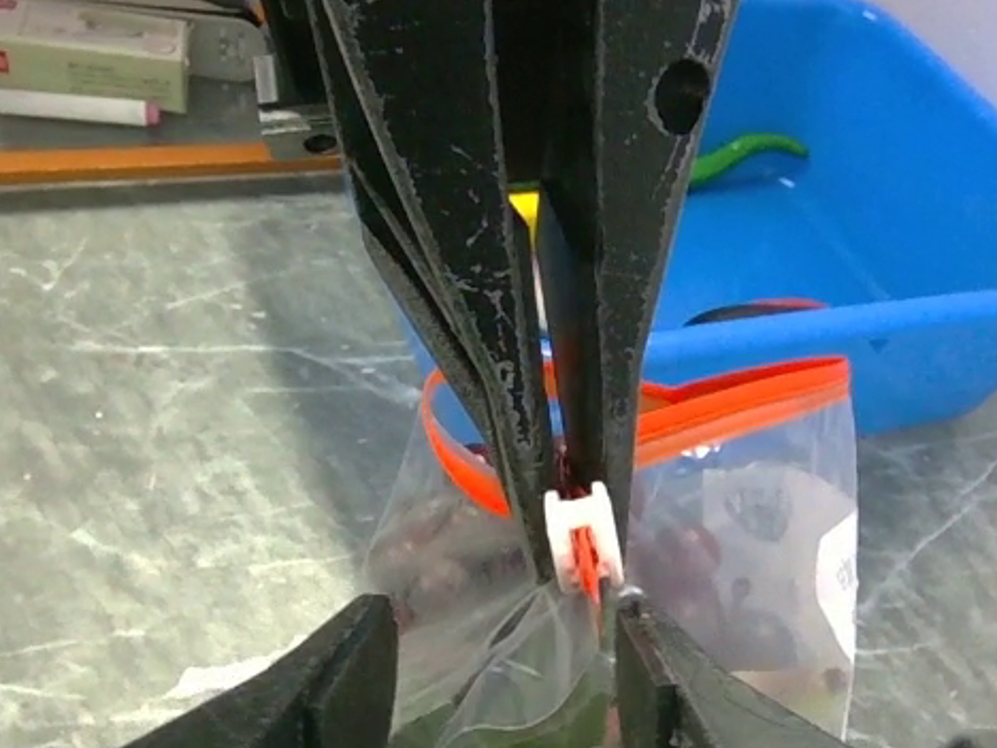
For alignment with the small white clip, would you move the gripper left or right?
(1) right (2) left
1
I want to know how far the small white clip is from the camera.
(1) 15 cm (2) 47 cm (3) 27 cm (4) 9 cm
1
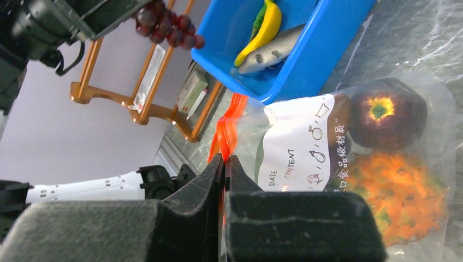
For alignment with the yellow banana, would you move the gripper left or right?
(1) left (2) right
2
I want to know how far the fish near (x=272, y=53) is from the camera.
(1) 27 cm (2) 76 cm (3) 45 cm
3
